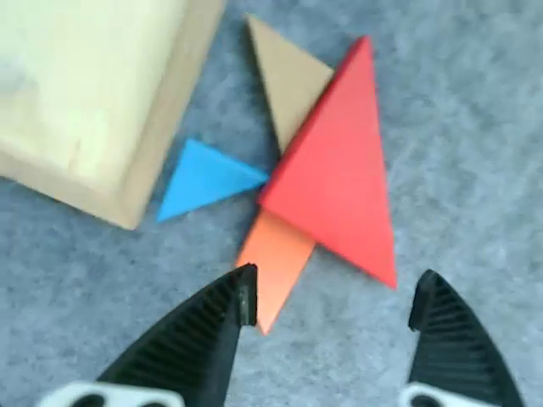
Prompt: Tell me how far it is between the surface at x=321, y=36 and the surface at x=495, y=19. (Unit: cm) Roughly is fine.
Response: 6 centimetres

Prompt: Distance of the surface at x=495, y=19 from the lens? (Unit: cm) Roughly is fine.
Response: 13 centimetres

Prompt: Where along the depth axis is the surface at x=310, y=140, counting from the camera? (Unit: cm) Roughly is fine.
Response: 13 centimetres

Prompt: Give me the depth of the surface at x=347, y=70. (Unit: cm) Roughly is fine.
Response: 13 centimetres

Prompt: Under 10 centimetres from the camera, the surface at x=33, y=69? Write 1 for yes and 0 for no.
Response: 0

